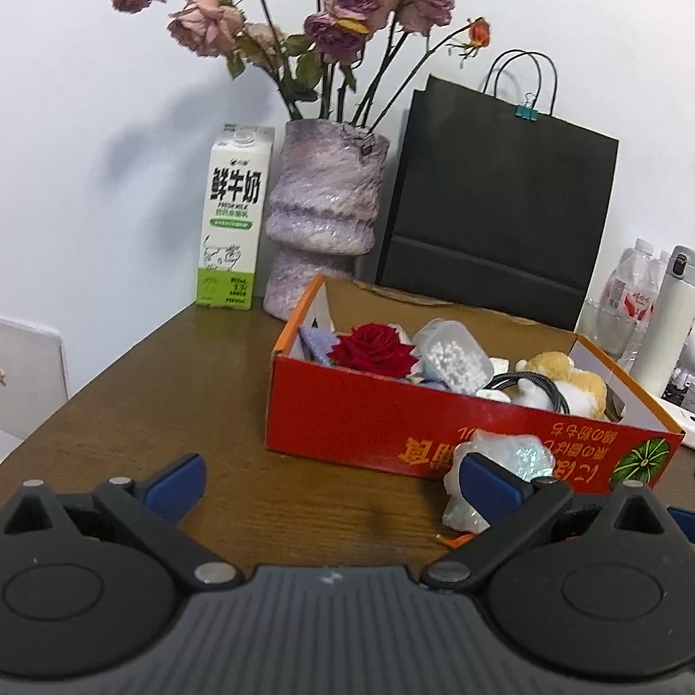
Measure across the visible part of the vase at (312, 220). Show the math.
True size ≈ 12.1 cm
Edges: (269, 214), (372, 229)
Size in the image = √((372 - 269)² + (229 - 214)²) = 104 px
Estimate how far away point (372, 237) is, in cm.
45.9
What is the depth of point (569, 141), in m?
0.36
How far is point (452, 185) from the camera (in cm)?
40.7
